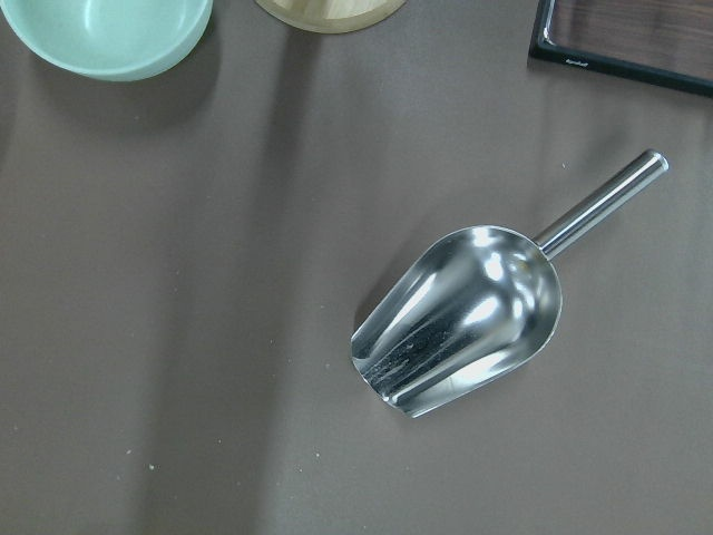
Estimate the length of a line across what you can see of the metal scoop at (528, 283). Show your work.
Real span ≈ 7.8 cm
Edges: (473, 227), (559, 314)
Span in the image = √((559 − 473)² + (314 − 227)²) = 122 px
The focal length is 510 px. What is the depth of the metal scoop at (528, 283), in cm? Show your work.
Depth = focal length × real span / span in the image = 510 × 7.8 / 122 = 32.6 cm
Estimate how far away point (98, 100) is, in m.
0.369
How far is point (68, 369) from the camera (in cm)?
36.4
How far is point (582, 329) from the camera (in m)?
0.371
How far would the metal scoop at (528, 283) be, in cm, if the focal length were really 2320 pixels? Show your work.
Depth = focal length × real span / span in the image = 2320 × 7.8 / 122 = 148.3 cm
